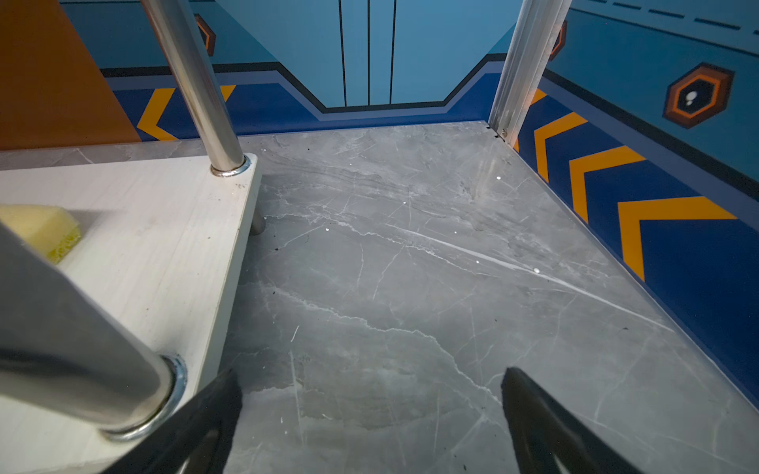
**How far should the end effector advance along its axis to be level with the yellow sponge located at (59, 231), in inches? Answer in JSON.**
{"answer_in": 2.8}

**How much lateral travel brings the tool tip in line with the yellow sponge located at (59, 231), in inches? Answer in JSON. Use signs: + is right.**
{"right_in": -6.8}

